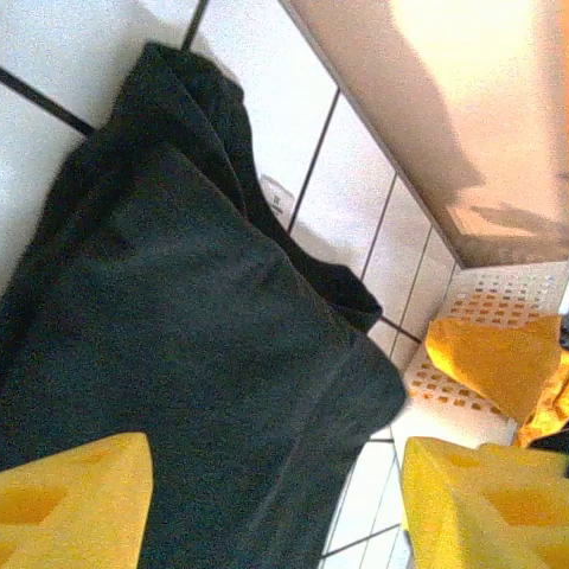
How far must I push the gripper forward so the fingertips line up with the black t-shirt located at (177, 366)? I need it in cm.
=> 8.0 centimetres
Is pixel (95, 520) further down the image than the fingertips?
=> yes
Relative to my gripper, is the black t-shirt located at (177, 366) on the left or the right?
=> left
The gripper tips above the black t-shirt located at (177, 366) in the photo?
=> no
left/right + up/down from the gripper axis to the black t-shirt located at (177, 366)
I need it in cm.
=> left: 3.8 centimetres; down: 3.6 centimetres
